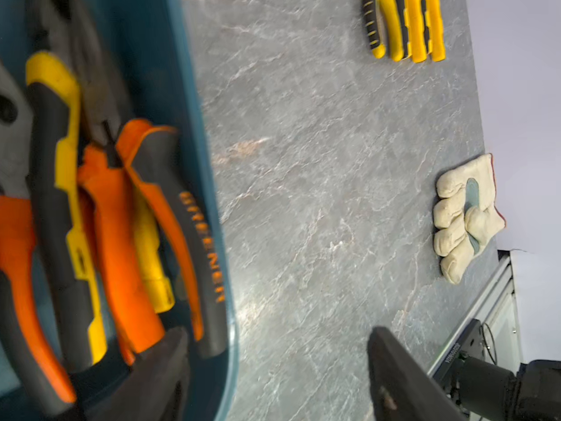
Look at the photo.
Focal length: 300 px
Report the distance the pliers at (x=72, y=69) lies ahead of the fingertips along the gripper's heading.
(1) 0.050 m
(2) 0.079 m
2
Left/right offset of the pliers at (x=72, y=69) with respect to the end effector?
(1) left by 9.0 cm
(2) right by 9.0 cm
1
